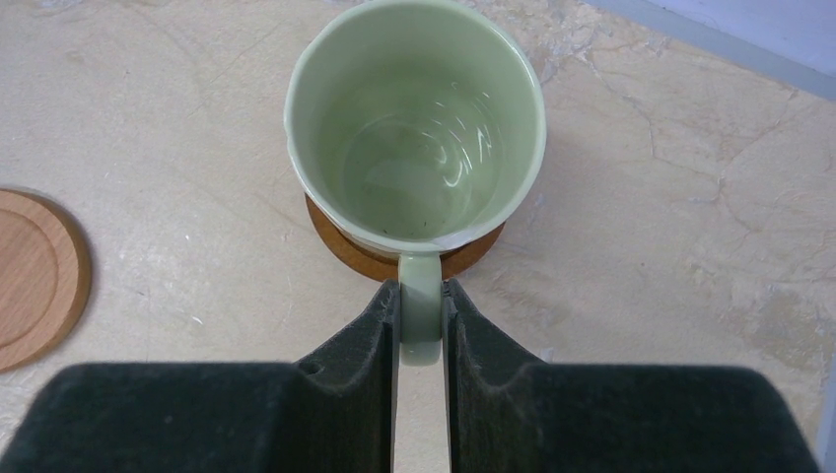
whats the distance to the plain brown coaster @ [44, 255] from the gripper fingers 19.4 cm
